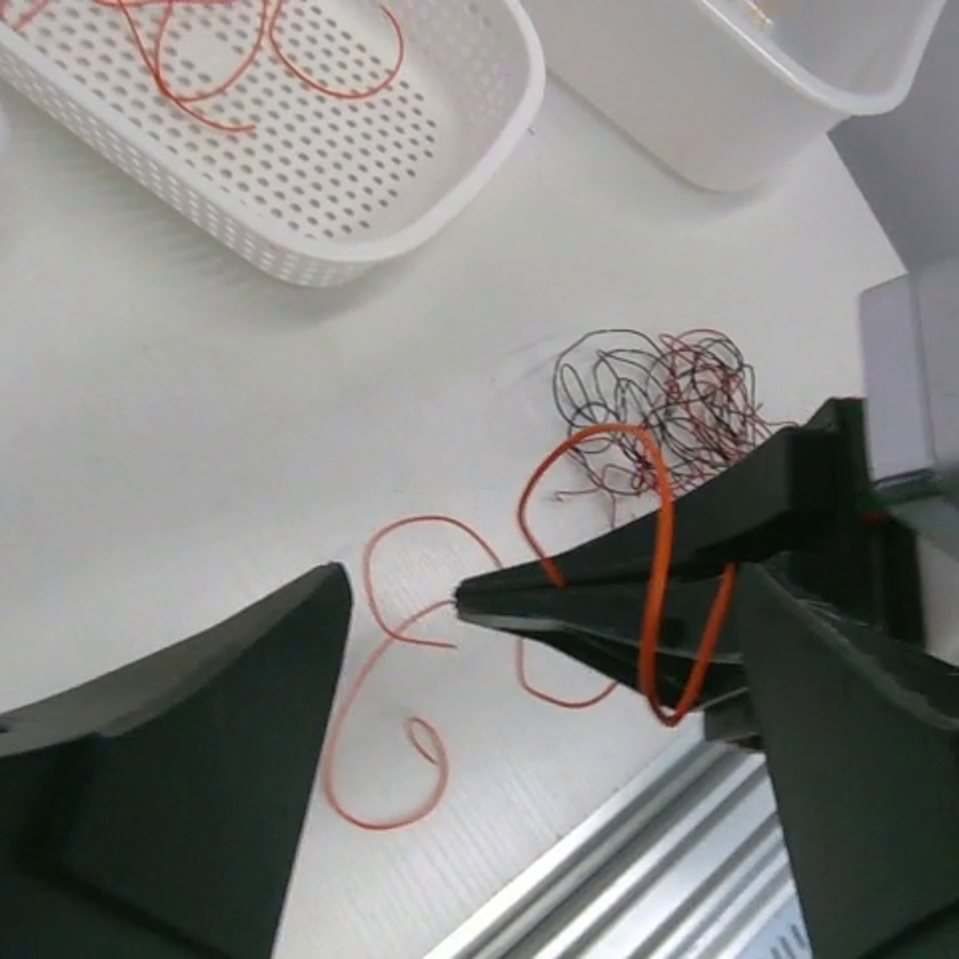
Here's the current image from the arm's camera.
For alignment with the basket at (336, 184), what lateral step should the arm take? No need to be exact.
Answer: 12 centimeters to the left, more or less.
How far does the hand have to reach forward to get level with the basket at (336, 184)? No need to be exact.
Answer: 39 centimeters.
